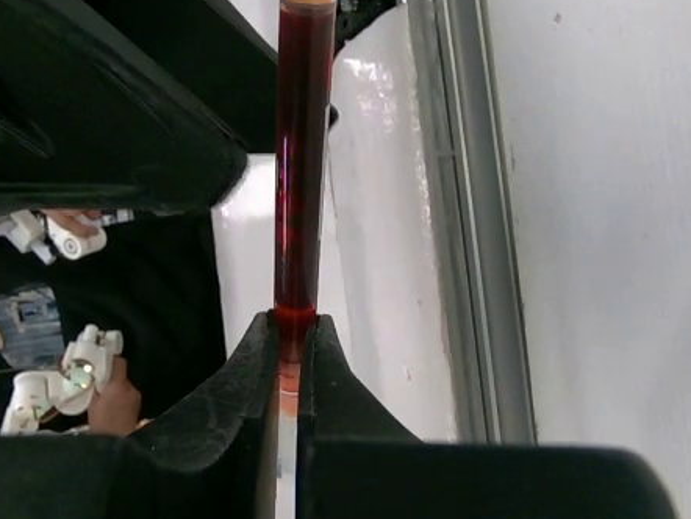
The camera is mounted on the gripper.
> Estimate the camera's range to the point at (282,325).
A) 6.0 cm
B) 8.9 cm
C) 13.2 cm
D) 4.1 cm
C
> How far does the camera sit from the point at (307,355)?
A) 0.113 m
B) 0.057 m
A
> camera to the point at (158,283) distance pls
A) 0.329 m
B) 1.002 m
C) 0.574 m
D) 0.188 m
B
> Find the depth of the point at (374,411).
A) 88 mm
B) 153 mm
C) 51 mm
A
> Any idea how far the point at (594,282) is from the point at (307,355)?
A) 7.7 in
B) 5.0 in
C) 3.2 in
A
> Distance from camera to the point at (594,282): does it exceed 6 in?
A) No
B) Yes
B
